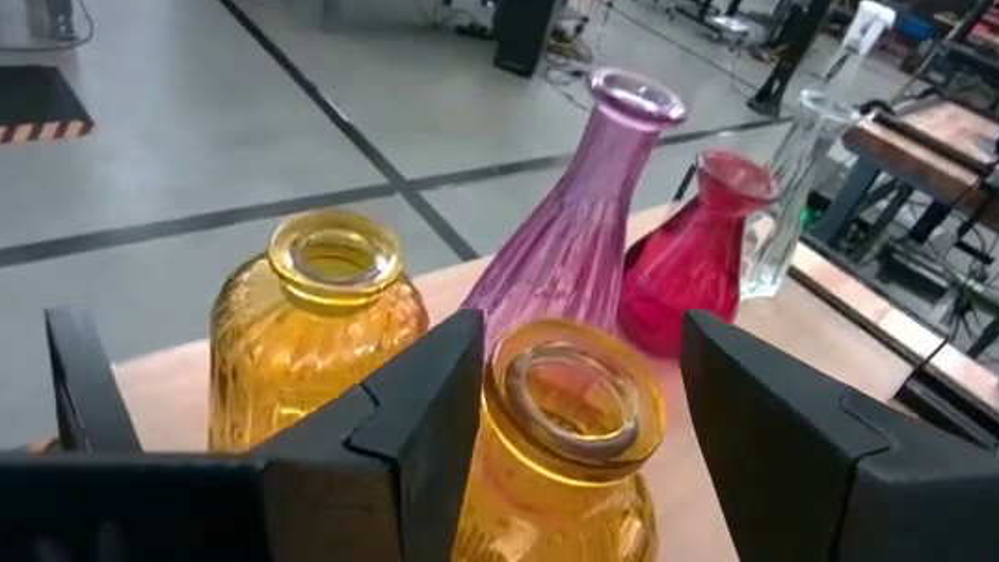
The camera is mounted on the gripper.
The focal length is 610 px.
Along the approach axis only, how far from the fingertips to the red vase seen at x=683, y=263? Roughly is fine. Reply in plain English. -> The axial distance from the jaws to the red vase seen at x=683, y=263 is 179 mm.
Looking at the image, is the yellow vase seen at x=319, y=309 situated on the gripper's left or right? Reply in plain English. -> Aligning the TCP with the yellow vase seen at x=319, y=309 requires a shift to the left.
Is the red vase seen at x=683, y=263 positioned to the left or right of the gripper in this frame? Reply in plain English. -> For alignment with the red vase seen at x=683, y=263, the direction of travel is right.
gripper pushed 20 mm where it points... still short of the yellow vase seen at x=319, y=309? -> yes
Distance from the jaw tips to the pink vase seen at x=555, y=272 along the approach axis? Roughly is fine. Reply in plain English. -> Projected onto the approach axis, the distance from the fingertips to the pink vase seen at x=555, y=272 comes to 106 mm.
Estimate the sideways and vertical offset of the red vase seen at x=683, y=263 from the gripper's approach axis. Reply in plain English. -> To line the gripper up with the red vase seen at x=683, y=263 in its own frame, it should move 62 mm right and 61 mm down.
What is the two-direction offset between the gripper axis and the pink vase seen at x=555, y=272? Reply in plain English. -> To center the pink vase seen at x=555, y=272 on the tool axis, the gripper moves 3 mm left and 34 mm down.
